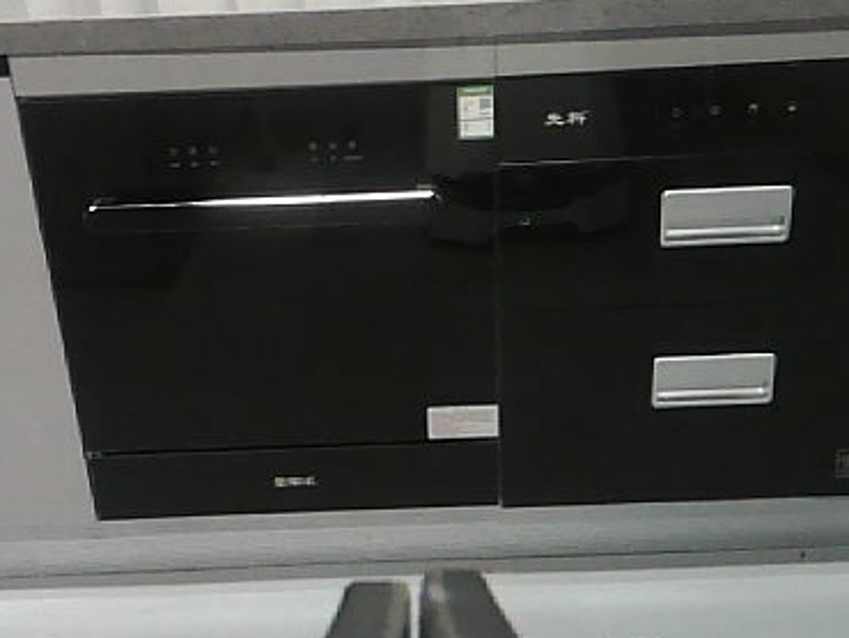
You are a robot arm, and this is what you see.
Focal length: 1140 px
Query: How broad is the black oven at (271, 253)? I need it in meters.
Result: It's about 0.57 meters across.
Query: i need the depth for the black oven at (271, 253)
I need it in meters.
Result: I'd estimate 1.46 meters.
